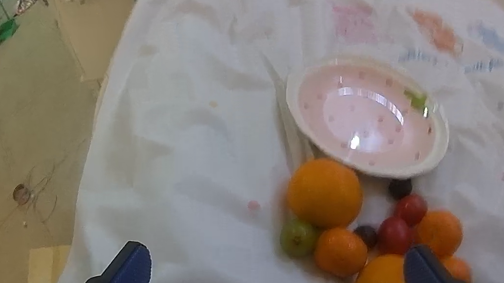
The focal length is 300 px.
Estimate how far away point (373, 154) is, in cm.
31.5
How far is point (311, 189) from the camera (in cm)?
23.5
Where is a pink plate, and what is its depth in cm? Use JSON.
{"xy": [362, 109], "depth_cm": 35.6}
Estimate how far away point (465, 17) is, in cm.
51.9
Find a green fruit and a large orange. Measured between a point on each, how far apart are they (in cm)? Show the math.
Green fruit: at (297, 235), depth ≈ 22.8 cm
Large orange: at (324, 195), depth ≈ 23.1 cm
Difference across the image ≈ 3.7 cm
Depth difference = 23.1 - 22.8 = 0.3 cm
Distance = √(difference across the image² + depth difference²) = √(3.7² + 0.3²) = 3.7 cm
